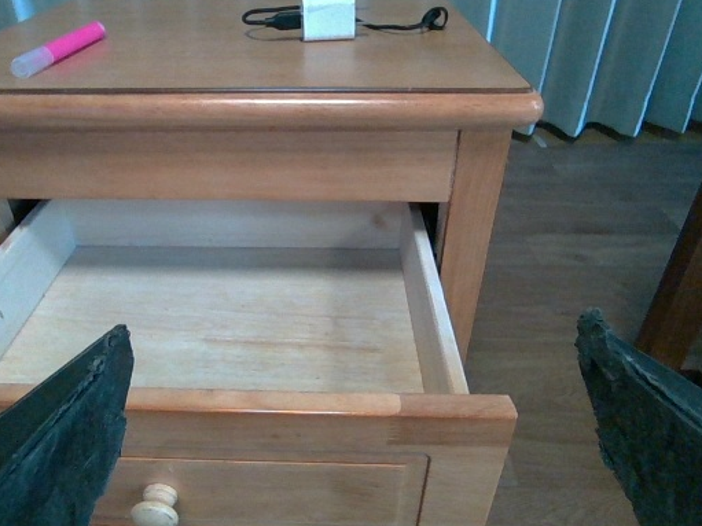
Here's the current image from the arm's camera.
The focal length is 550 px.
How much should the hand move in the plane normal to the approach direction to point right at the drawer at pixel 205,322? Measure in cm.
9.0 centimeters to the left, then 23.8 centimeters down.
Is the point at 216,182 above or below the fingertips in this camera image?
Above.
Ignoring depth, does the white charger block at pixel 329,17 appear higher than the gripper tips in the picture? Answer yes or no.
Yes.
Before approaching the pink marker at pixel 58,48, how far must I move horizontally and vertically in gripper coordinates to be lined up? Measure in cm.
20.7 centimeters to the left, then 3.3 centimeters down.
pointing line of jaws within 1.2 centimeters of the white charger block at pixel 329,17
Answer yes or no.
No.
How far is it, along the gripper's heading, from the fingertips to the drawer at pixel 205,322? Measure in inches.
Approximately 11.0 inches.
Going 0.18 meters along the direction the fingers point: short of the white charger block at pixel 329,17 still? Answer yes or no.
Yes.
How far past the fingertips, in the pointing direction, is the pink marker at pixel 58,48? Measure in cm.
Approximately 37.4 centimeters.
